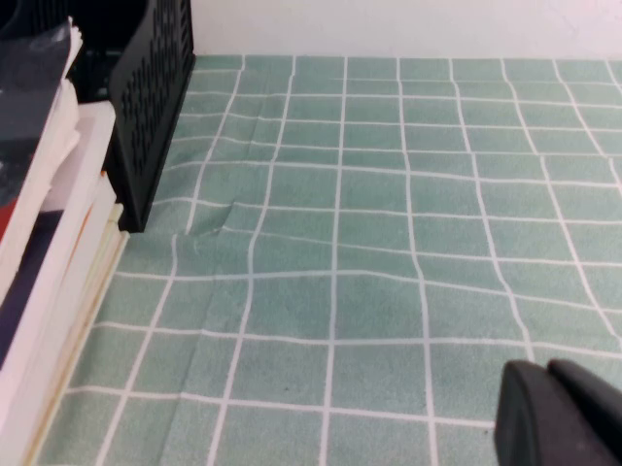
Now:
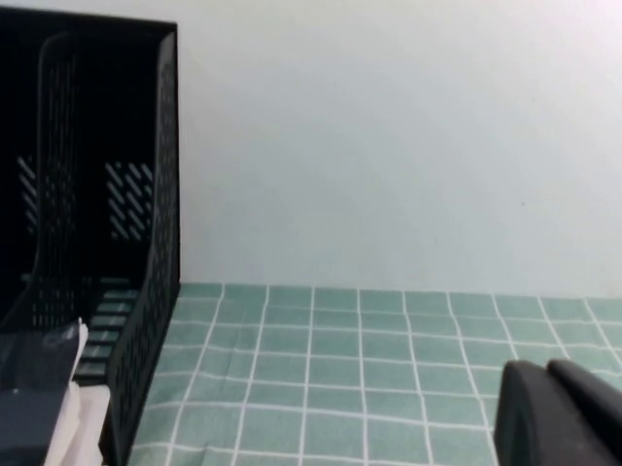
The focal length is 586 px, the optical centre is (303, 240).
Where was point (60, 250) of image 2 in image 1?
out of view
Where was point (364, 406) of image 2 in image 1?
[407, 164]
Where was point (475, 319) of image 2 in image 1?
[534, 84]
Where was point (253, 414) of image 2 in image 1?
[282, 172]
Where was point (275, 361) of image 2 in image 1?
[305, 127]
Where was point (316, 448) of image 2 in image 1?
[354, 203]
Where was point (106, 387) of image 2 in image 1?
[109, 104]
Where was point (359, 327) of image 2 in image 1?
[399, 94]
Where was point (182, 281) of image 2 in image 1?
[196, 53]
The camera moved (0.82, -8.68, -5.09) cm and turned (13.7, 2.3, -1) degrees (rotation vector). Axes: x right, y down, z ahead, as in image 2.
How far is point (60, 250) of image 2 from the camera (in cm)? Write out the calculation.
In image 1: out of view, so can't triangulate
Estimated depth ≈ 48.9 cm
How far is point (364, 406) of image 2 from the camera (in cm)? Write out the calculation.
In image 1: (407, 164)
Lens distortion: small
With the camera's turn undone = (407, 164) rotated by (-13.7, -2.3, 1) degrees = (383, 306)
Shift in y = 306 - 406 = -100 px
Pixels from centre = 306 - 240 = 66 px
Depth = (focal length * move down - pixels from centre * move ahead) / shift = (586 * (-8.68) - 66 * (-5.09)) / (-100) = (-5086.48 - (-335.94)) / (-100) = -4750.54 / (-100) = 47.5 cm
